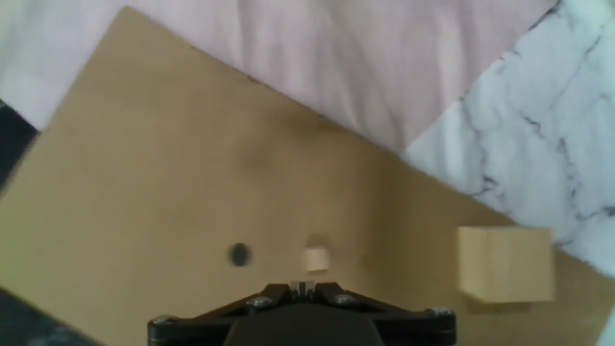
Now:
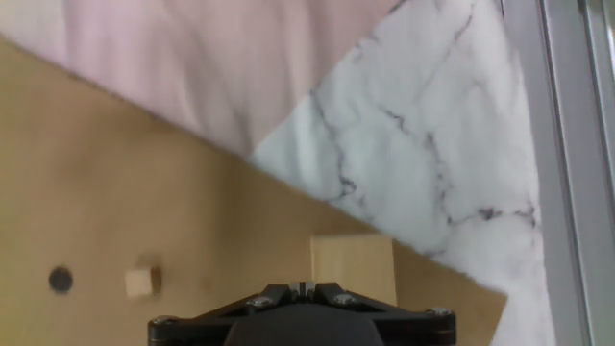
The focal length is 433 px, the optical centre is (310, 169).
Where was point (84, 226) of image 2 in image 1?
[262, 210]
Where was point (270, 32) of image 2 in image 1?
[423, 42]
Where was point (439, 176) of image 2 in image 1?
[570, 176]
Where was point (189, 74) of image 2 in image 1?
[351, 78]
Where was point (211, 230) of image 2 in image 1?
[372, 217]
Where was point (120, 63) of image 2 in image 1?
[290, 67]
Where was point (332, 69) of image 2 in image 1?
[478, 78]
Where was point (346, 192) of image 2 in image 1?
[488, 188]
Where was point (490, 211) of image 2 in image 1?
[612, 209]
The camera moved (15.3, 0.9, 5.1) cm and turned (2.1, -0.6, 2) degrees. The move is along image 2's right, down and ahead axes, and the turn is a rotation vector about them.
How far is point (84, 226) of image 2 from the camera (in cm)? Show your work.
Same point in image 1: (262, 210)
Lens distortion: small
Corrected for the turn = (262, 210) rotated by (-2.1, 0.6, -2) degrees = (268, 228)
Parallax in x = 268 - 84 = 184 px
Pixels from centre = 268 - 310 = -42 px
Depth = (focal length × move right - pixels from centre × move ahead) / parallax = (433 × 15.3 - (-42) × 5.1) / 184 = (6624.9 - (-214.2)) / 184 = 6839.1 / 184 = 37.2 cm
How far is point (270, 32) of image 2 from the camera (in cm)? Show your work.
Same point in image 1: (423, 42)
Lens distortion: small
Corrected for the turn = (423, 42) rotated by (-2.1, 0.6, -2) degrees = (422, 55)
Parallax in x = 422 - 270 = 152 px
Pixels from centre = 422 - 310 = 112 px
Depth = (focal length × move right - pixels from centre × move ahead) / parallax = (433 × 15.3 - 112 × 5.1) / 152 = (6624.9 - 571.2) / 152 = 6053.7 / 152 = 39.8 cm
